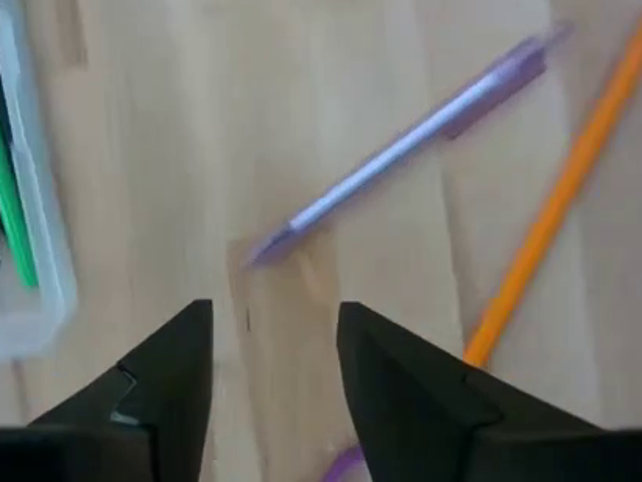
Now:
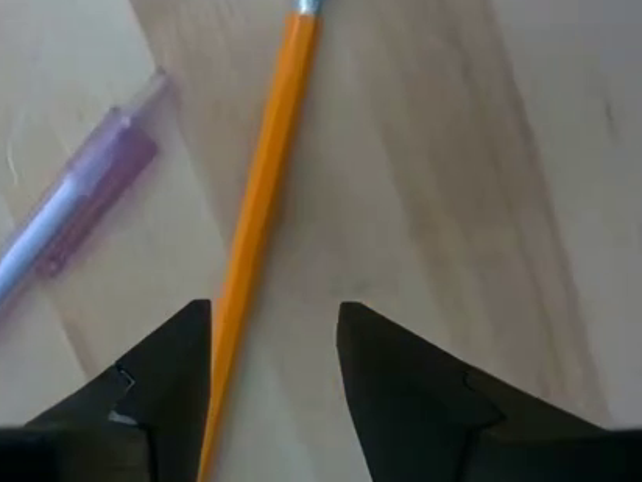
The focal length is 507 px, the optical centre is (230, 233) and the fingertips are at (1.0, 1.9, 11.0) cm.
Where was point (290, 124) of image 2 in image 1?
out of view
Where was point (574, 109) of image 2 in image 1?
out of view
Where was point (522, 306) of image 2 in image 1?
out of view
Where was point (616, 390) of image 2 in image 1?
out of view
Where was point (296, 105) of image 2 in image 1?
out of view
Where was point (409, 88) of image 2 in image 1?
out of view
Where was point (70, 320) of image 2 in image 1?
[449, 176]
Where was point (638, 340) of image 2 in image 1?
out of view
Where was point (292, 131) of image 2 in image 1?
[640, 75]
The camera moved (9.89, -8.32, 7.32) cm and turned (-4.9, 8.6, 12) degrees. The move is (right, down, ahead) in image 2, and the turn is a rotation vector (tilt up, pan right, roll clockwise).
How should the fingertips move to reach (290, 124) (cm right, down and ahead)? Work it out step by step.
In image 1: out of view, so can't triangulate
Estimated depth ≈ 13.8 cm
Right of the camera = (x - centre x) × depth / focal length = (290 - 230) × 13.8 / 507 = 1.6 cm
Down from the camera = (y - centre y) × depth / focal length = (124 - 233) × 13.8 / 507 = -3.0 cm
From the fingertips = (right, down, depth) - fingertips = (1.6, -3.0, 13.8) - (1.0, 1.9, 11.0) = (0.6, -4.9, 2.8) cm
Would closing now pinch that exact spot? no
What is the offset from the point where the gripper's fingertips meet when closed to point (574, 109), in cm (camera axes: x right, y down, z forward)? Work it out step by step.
In image 1: out of view, so can't triangulate
Estimated depth ≈ 14.8 cm
Right of the camera ≈ 10.2 cm
Down from the camera ≈ -3.7 cm
From the fingertips = (right, down, depth) - fingertips = (10.2, -3.7, 14.8) - (1.0, 1.9, 11.0) = (9.2, -5.6, 3.8) cm
Would closing now pinch that exact spot? no
